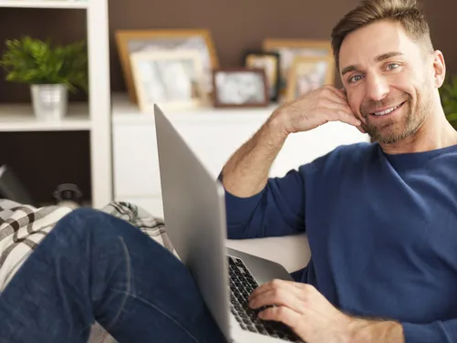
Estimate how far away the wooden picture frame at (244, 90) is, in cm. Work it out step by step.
Edge pixels: (212, 87), (267, 87)
Real size ≈ 23.5 cm
Size in pixels = 267 - 212 = 55 px
Focal length ≈ 770 px
Depth = focal length · real size / size in pixels = 770 · 23.5 / 55 = 329.0 cm
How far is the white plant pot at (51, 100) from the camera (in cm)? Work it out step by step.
Edge pixels: (32, 101), (67, 101)
Real size ≈ 13.9 cm
Size in pixels = 67 - 32 = 35 px
Depth = focal length · real size / size in pixels = 770 · 13.9 / 35 = 305.8 cm
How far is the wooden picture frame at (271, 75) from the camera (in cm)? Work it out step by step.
Edge pixels: (272, 52), (272, 101)
Real size ≈ 21.8 cm
Size in pixels = 101 - 52 = 49 px
Depth = focal length · real size / size in pixels = 770 · 21.8 / 49 = 342.6 cm
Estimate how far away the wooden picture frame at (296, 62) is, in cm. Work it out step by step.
Edge pixels: (263, 48), (331, 48)
Real size ≈ 31.4 cm
Size in pixels = 331 - 263 = 68 px
Depth = focal length · real size / size in pixels = 770 · 31.4 / 68 = 355.6 cm
